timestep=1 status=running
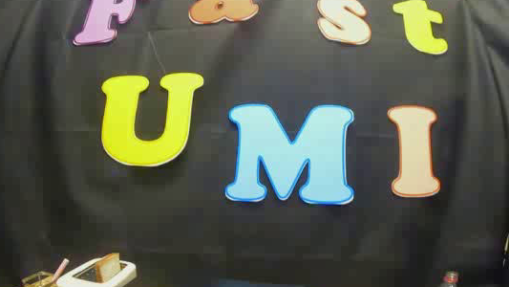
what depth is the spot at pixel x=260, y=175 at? about 0.814 meters
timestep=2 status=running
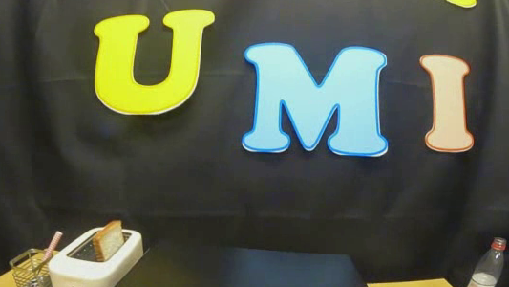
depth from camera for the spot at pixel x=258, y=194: about 0.702 meters
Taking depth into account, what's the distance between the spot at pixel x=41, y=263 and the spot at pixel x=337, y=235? about 0.672 meters
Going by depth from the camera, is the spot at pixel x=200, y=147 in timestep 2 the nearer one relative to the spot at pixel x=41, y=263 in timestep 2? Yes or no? no
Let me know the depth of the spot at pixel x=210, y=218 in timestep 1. about 0.791 meters
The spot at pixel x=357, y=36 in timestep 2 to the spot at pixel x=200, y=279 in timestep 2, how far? about 0.705 meters
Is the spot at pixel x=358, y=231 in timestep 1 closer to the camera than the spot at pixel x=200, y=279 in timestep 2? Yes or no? no
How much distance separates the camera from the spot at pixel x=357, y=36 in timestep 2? about 0.705 meters
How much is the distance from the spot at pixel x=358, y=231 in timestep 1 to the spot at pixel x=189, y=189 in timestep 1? about 0.481 meters
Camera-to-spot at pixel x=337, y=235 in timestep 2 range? about 0.701 meters
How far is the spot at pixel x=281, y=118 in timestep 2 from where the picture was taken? about 0.705 meters
